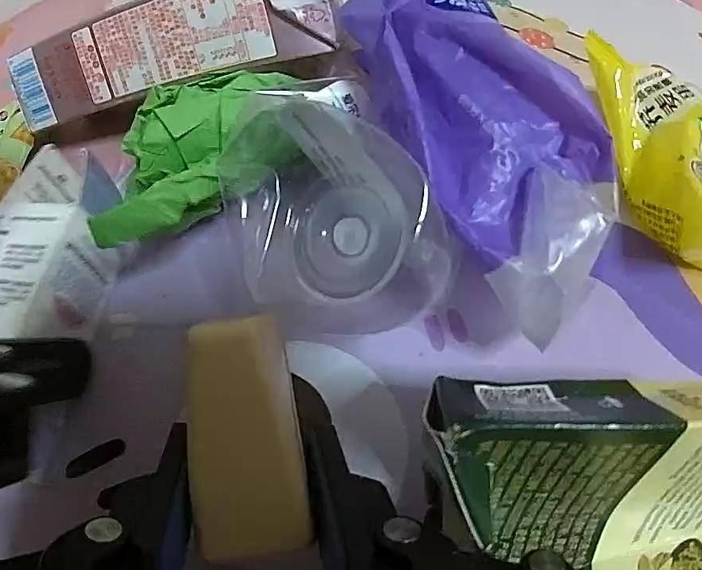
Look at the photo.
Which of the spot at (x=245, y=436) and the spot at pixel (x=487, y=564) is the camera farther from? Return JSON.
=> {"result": "spot at (x=245, y=436)"}
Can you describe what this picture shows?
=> A black gripper holds a tan block above a pale purple surface scattered with boxes, plastic packaging, a clear plastic container and crumpled green paper.
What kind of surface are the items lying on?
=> A pale purple, patterned surface
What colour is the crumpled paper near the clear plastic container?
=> Bright green
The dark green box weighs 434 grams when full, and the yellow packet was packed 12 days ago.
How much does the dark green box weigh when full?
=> The dark green box weighs 434 grams when full.
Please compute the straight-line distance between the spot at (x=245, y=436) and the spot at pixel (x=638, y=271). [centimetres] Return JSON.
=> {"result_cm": 14.4}
